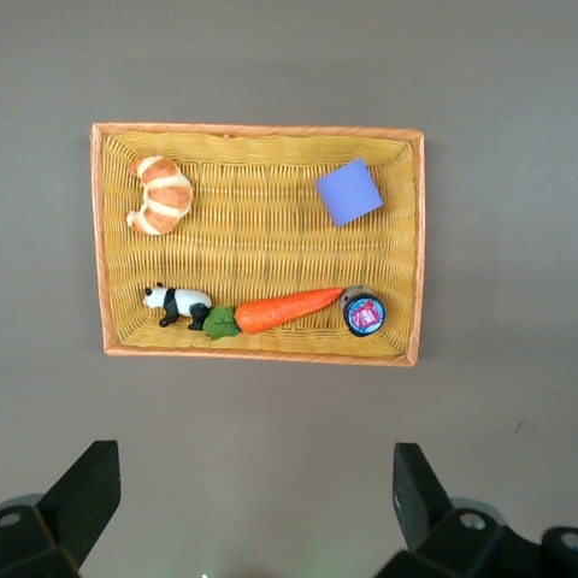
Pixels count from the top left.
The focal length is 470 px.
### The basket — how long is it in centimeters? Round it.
About 40 centimetres

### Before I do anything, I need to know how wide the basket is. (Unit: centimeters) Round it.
About 28 centimetres

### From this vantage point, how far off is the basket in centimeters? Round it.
About 62 centimetres

